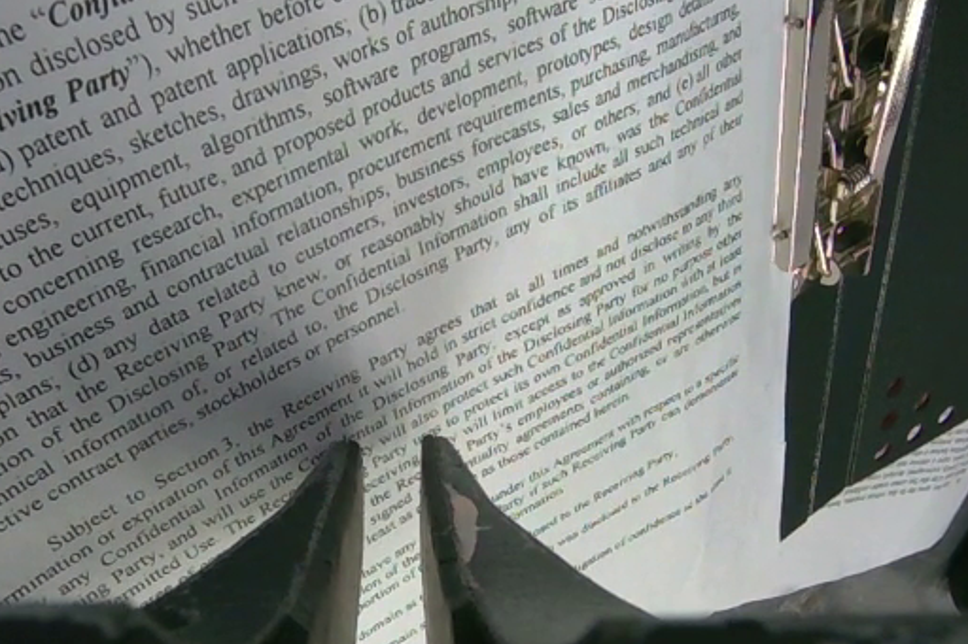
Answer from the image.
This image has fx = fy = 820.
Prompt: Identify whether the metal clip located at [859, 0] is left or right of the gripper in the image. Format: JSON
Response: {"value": "right"}

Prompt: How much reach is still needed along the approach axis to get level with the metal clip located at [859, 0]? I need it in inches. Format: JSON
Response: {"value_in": 3.1}

